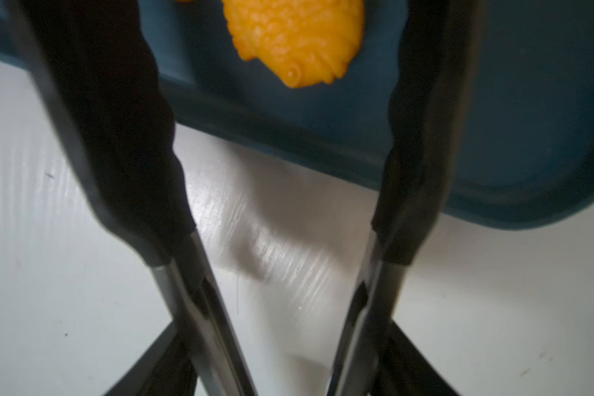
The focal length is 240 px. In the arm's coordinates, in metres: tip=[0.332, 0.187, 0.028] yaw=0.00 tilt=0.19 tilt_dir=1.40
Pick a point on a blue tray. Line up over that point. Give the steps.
Blue tray: at (540, 157)
Going straight down, the gripper lands at: (277, 277)
Gap right in the picture ~ 0.103 m
Gap up in the picture ~ 0.055 m
Picture right, in the arm's axes = (cos(yaw), sin(yaw)) = (cos(0.00), sin(0.00)) = (1.000, 0.000)
Picture up, in the arm's axes = (-sin(yaw), cos(yaw)) = (0.000, 1.000)
Move = gap right * picture right + gap up * picture up = 0.103 * (1.000, 0.000) + 0.055 * (0.000, 1.000) = (0.103, 0.055) m
Target = tip + move = (0.332, 0.187) + (0.103, 0.055) = (0.435, 0.242) m
Distance to move = sqrt(0.103**2 + 0.055**2) = 0.117 m
Lined up already (within 0.02 m)? 0.117 >= 0.02, so no
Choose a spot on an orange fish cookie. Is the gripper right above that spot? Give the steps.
Orange fish cookie: at (293, 3)
Going straight down, the gripper lands at: (277, 277)
Gap right in the picture ~ 0.003 m
Gap up in the picture ~ 0.098 m
Picture right, in the arm's axes = (cos(yaw), sin(yaw)) = (cos(0.00), sin(0.00)) = (1.000, 0.000)
Picture up, in the arm's axes = (-sin(yaw), cos(yaw)) = (0.000, 1.000)
Move = gap right * picture right + gap up * picture up = 0.003 * (1.000, 0.000) + 0.098 * (0.000, 1.000) = (0.003, 0.098) m
Target = tip + move = (0.332, 0.187) + (0.003, 0.098) = (0.335, 0.285) m
Distance to move = sqrt(0.003**2 + 0.098**2) = 0.098 m
Lined up (within 0.02 m)? 0.098 >= 0.02, so no
